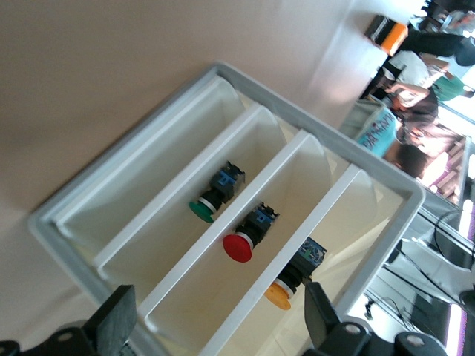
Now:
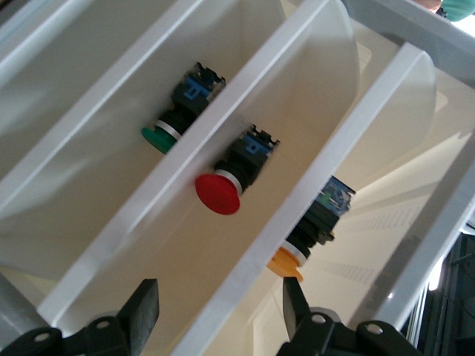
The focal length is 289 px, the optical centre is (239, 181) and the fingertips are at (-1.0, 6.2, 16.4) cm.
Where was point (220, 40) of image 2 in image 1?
[243, 148]
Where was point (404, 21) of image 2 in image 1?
[350, 152]
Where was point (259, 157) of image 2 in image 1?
[265, 225]
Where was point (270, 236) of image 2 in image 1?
[268, 275]
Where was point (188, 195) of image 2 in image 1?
[217, 248]
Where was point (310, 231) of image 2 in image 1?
[297, 275]
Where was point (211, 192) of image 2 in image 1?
[233, 246]
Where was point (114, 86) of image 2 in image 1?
[182, 181]
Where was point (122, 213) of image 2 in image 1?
[182, 260]
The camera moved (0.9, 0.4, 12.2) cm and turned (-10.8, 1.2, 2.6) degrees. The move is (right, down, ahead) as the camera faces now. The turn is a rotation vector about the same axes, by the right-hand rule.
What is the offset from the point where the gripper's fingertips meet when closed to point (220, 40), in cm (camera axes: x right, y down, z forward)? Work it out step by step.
Same point in image 1: (243, 148)
Lens distortion: small
Corrected for the turn = (243, 148) rotated by (10.8, -1.2, -2.6) degrees = (234, 91)
Parallax in y = 91 − 40 = 51 px
Pixels from centre = 91 − 181 = -90 px
Depth = (focal length × move down − pixels from centre × move ahead) ÷ parallax = (289 × 0.4 − (-90) × 12.2) ÷ 51 = (115.6 − (-1098)) ÷ 51 = 1213.6 ÷ 51 = 23.8 cm
Right of the camera = (x − centre x) × depth ÷ focal length = (220 − 239) × 23.8 ÷ 289 = -1.6 cm
Down from the camera = (y − centre y) × depth ÷ focal length = (40 − 181) × 23.8 ÷ 289 = -11.6 cm
From the fingertips = (right, down, depth) − fingertips = (-1.6, -11.6, 23.8) − (-1.0, 6.2, 16.4) = (-0.6, -17.8, 7.4) cm
Would the fingertips close on that exact spot? no
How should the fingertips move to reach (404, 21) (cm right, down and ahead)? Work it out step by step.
Same point in image 1: (350, 152)
Lens distortion: small
Corrected for the turn = (350, 152) rotated by (10.8, -1.2, -2.6) degrees = (345, 91)
Parallax in y = 91 − 21 = 70 px
Pixels from centre = 91 − 181 = -90 px
Depth = (focal length × move down − pixels from centre × move ahead) ÷ parallax = (289 × 0.4 − (-90) × 12.2) ÷ 70 = (115.6 − (-1098)) ÷ 70 = 1213.6 ÷ 70 = 17.3 cm
Right of the camera = (x − centre x) × depth ÷ focal length = (404 − 239) × 17.3 ÷ 289 = 9.9 cm
Down from the camera = (y − centre y) × depth ÷ focal length = (21 − 181) × 17.3 ÷ 289 = -9.6 cm
From the fingertips = (right, down, depth) − fingertips = (9.9, -9.6, 17.3) − (-1.0, 6.2, 16.4) = (10.9, -15.8, 0.9) cm
Would the fingertips close on that exact spot? no
